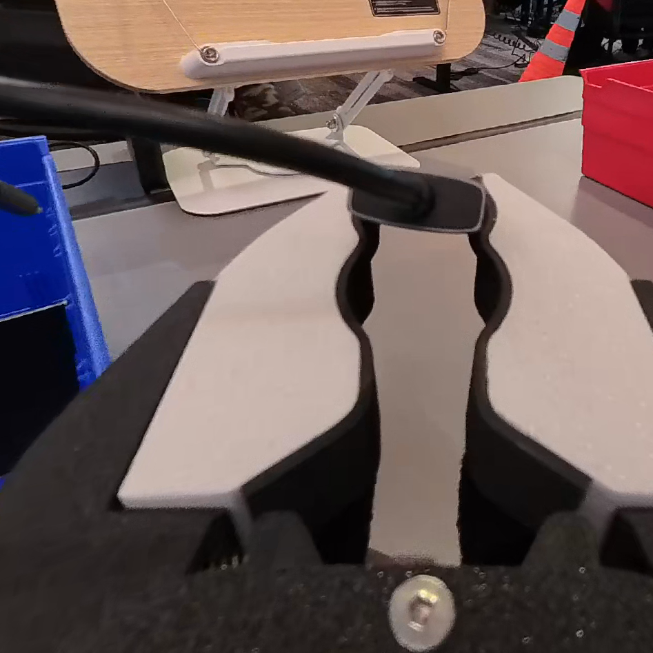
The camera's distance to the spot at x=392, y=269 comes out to three hundred ninety millimetres.
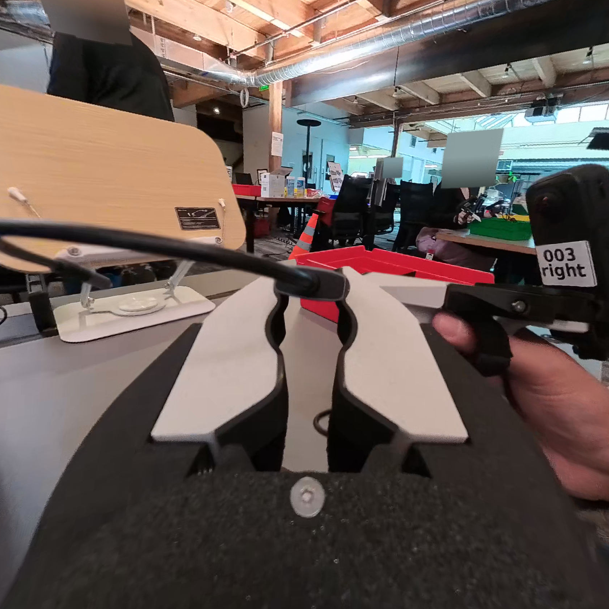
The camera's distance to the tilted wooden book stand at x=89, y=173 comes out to three hundred ninety-five millimetres.
